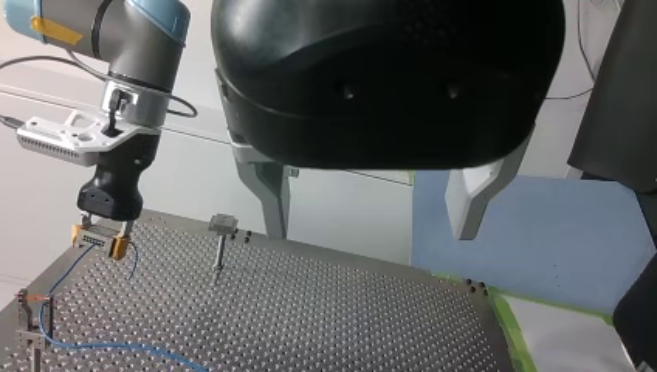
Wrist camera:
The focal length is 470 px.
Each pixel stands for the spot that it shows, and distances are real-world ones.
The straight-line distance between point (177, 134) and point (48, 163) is 44 centimetres.
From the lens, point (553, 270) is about 124 centimetres away.
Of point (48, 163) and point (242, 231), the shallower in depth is point (242, 231).
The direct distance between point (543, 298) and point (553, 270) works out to 10 centimetres.
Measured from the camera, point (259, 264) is 92 centimetres away.
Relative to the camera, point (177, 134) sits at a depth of 140 centimetres.
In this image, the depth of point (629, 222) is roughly 133 centimetres.
